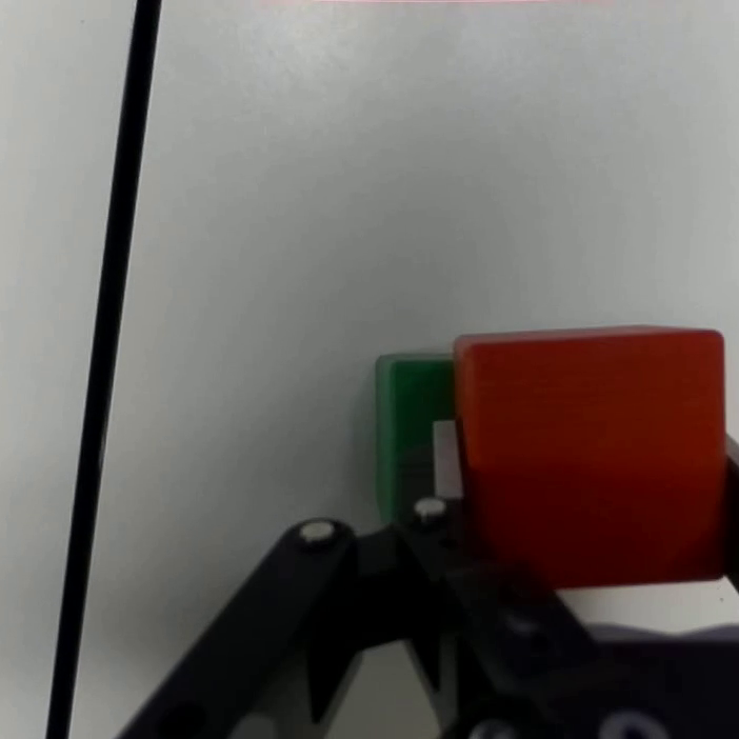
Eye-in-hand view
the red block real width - 5 centimetres
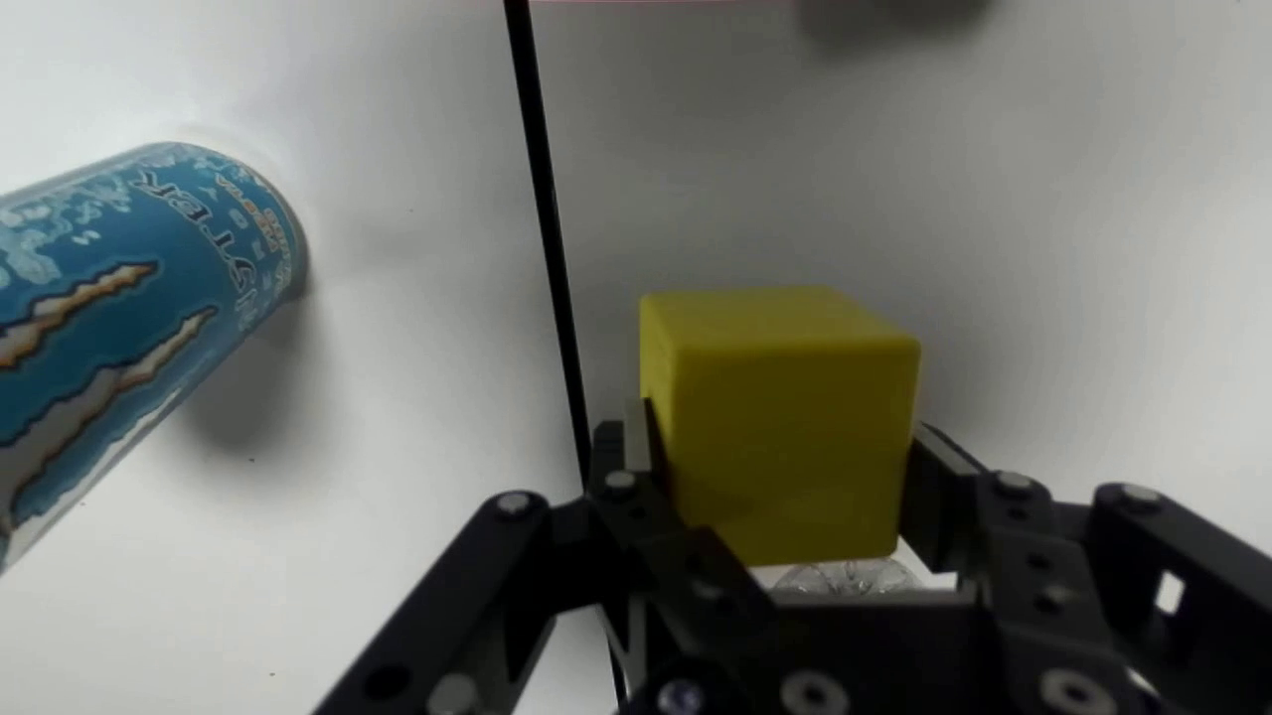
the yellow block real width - 5 centimetres
